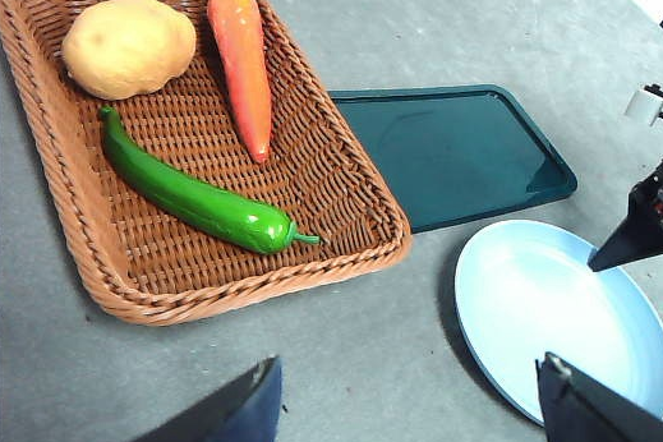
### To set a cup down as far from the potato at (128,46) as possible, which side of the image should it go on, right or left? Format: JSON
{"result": "right"}

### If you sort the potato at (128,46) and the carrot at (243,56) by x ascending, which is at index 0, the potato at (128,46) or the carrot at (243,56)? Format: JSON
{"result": "the potato"}

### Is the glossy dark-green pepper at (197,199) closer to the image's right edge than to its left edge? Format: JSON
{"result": "no"}

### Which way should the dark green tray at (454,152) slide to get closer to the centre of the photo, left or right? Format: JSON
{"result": "left"}

